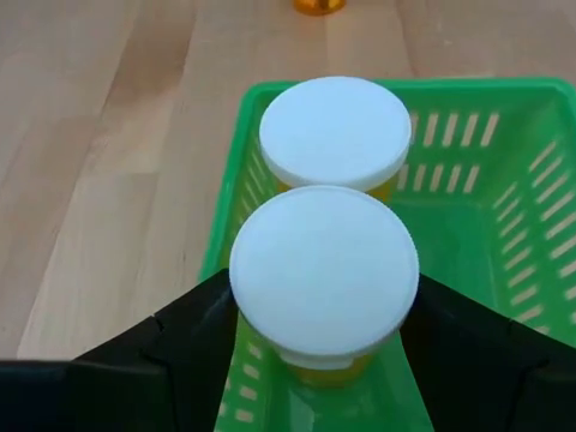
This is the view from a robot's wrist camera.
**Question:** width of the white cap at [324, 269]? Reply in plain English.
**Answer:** roughly 4 centimeters

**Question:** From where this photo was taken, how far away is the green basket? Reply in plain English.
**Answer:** It's roughly 16 centimeters from the lens.

